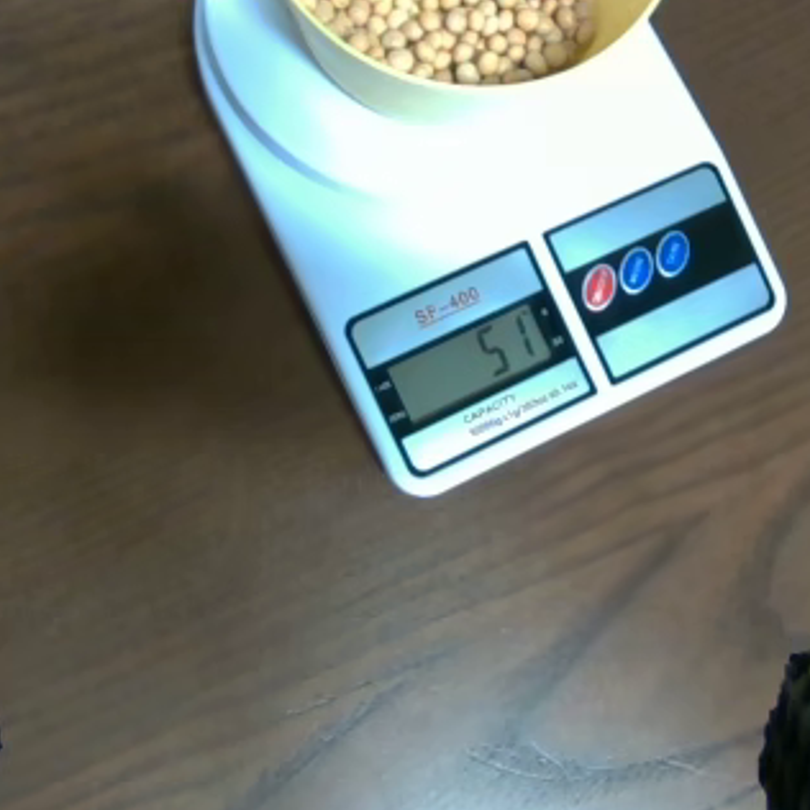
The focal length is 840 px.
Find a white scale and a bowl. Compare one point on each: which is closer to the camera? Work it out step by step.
White scale: at (531, 272), depth ≈ 27.3 cm
Bowl: at (408, 98), depth ≈ 23.3 cm
Comparison: 23.3 < 27.3
Answer: bowl
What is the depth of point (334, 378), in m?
0.283
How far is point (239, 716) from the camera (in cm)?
26.2
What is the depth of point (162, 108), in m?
0.295
